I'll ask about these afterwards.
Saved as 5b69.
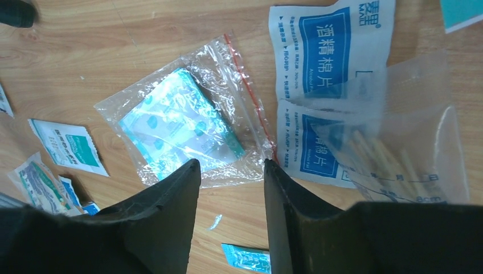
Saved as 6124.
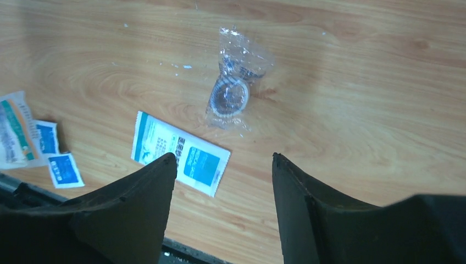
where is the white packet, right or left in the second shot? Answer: Left.
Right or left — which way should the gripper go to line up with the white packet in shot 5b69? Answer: Right.
